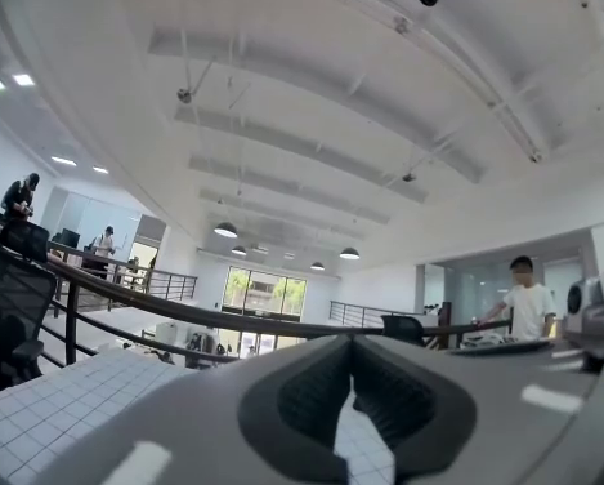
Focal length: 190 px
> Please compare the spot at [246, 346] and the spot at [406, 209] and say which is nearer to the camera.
The spot at [406, 209].
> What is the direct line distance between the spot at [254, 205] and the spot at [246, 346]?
4.63 metres.
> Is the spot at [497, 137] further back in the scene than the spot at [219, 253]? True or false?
False.
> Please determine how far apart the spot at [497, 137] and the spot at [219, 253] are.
7.63 metres.
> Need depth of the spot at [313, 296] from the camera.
6.46 metres.
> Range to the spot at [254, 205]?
5.83 metres.
